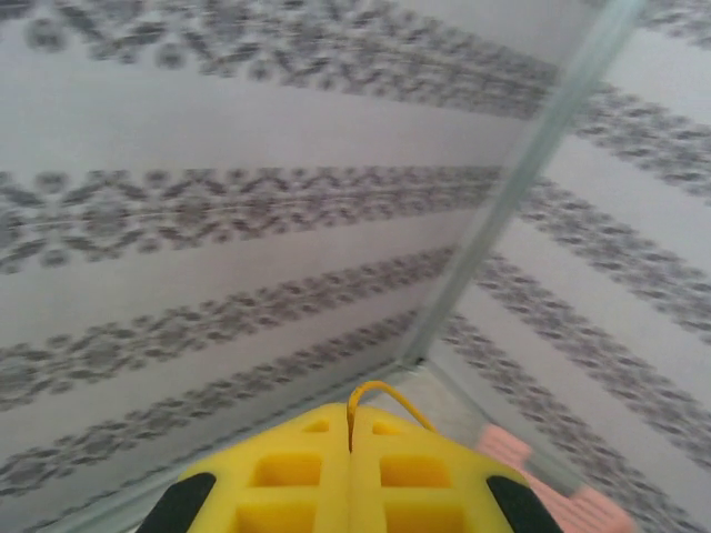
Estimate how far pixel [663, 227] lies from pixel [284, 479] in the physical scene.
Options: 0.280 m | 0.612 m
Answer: 0.612 m
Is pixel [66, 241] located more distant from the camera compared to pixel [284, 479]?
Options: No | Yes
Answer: Yes
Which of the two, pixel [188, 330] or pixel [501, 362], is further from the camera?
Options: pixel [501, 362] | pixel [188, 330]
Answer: pixel [501, 362]
